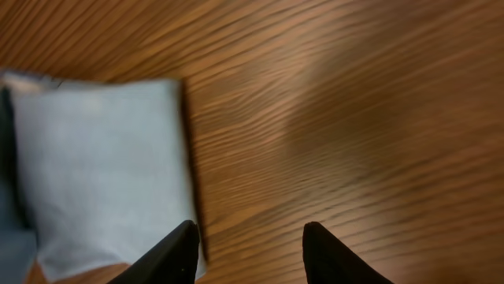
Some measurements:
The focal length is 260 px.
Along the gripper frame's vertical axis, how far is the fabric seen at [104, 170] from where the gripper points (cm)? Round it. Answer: Go 5 cm down.
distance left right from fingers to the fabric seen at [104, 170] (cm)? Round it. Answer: About 14 cm left, I think.
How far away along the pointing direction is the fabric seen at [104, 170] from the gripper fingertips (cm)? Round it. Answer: 13 cm.
